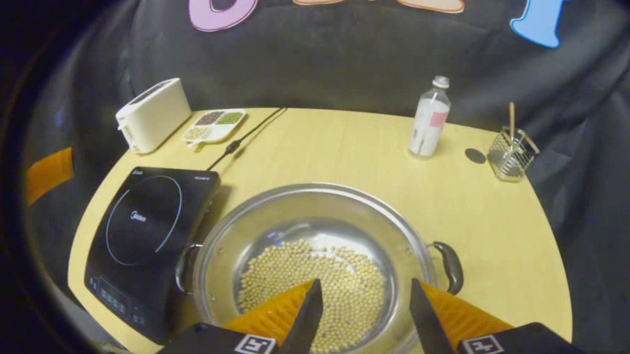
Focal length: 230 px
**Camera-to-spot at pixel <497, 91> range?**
42.1 centimeters or so.

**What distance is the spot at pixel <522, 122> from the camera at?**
45.0 centimeters, roughly.

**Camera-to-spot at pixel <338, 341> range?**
I'd say 21.4 centimeters.

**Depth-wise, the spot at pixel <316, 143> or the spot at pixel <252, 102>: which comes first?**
Looks like the spot at pixel <316, 143>.

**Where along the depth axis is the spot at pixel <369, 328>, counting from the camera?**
It's 22.3 centimeters away.

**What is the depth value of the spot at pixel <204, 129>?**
Roughly 56.5 centimeters.

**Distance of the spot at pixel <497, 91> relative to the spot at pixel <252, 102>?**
The distance is about 69.3 centimeters.

